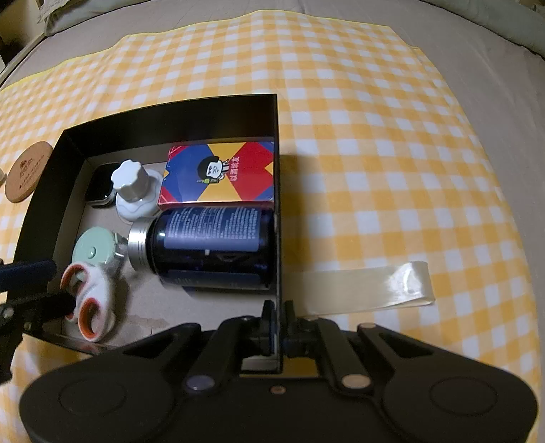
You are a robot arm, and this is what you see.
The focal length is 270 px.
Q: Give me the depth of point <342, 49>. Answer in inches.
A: roughly 12.6 in
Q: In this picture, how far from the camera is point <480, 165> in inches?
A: roughly 9.3 in
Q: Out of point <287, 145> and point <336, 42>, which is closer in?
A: point <287, 145>
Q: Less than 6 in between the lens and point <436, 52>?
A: no
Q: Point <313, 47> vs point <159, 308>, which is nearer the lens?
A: point <159, 308>
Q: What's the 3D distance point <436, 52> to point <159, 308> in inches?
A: roughly 22.8 in
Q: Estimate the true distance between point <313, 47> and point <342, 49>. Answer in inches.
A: roughly 1.8 in
